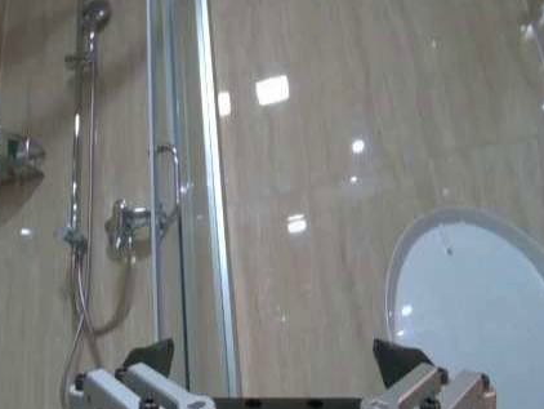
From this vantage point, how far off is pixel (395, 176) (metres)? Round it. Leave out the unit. 1.35
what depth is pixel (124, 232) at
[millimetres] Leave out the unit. 1327
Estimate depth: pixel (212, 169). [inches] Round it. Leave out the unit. 53
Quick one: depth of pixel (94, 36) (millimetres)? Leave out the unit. 1602
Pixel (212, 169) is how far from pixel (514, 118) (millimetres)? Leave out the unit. 968
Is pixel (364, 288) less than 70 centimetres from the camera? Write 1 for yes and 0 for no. 0
